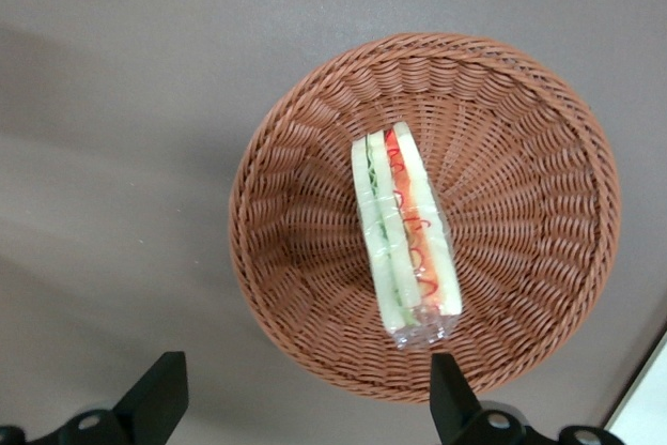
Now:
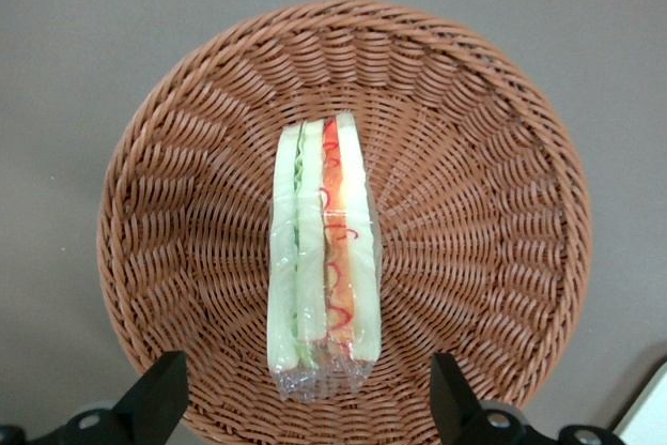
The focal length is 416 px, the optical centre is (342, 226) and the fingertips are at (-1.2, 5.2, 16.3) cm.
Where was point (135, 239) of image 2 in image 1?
[255, 219]
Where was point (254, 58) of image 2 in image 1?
[324, 96]
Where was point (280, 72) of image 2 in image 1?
[343, 99]
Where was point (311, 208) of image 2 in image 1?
[391, 208]
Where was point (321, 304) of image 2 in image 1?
[414, 281]
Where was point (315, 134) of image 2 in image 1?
[379, 144]
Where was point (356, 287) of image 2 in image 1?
[437, 264]
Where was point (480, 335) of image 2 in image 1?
[535, 277]
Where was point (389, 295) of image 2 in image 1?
[456, 257]
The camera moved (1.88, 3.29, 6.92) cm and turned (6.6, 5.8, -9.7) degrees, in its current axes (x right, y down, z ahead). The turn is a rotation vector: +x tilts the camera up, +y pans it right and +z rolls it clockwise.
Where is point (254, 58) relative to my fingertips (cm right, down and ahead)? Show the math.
Same point in image 1: (324, 96)
Lens distortion: small
Without the rotation = (324, 96) rotated by (-6.6, -5.8, 9.7) degrees = (301, 141)
Parallax in y = 141 - 58 = 83 px
Pixels from centre = 141 - 226 = -85 px
Depth = (focal length * move down - pixels from centre * move ahead) / parallax = (416 * 3.29 - (-85) * 6.92) / 83 = (1368.64 - (-588.2)) / 83 = 1956.84 / 83 = 23.6 cm
Right of the camera = (x - centre x) * depth / focal length = (254 - 342) * 23.6 / 416 = -5.0 cm
Down from the camera = (y - centre y) * depth / focal length = (58 - 226) * 23.6 / 416 = -9.5 cm
Offset = (right, down, depth) - fingertips = (-5.0, -9.5, 23.6) - (-1.2, 5.2, 16.3) = (-3.8, -14.7, 7.3) cm
Between the fingers? no
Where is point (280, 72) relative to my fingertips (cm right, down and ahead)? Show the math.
Same point in image 1: (343, 99)
Lens distortion: small
Without the rotation = (343, 99) rotated by (-6.6, -5.8, 9.7) degrees = (318, 148)
Parallax in y = 148 - 72 = 76 px
Pixels from centre = 148 - 226 = -78 px
Depth = (focal length * move down - pixels from centre * move ahead) / parallax = (416 * 3.29 - (-78) * 6.92) / 76 = (1368.64 - (-539.76)) / 76 = 1908.4 / 76 = 25.1 cm
Right of the camera = (x - centre x) * depth / focal length = (280 - 342) * 25.1 / 416 = -3.7 cm
Down from the camera = (y - centre y) * depth / focal length = (72 - 226) * 25.1 / 416 = -9.3 cm
Offset = (right, down, depth) - fingertips = (-3.7, -9.3, 25.1) - (-1.2, 5.2, 16.3) = (-2.5, -14.5, 8.8) cm
Between the fingers? no
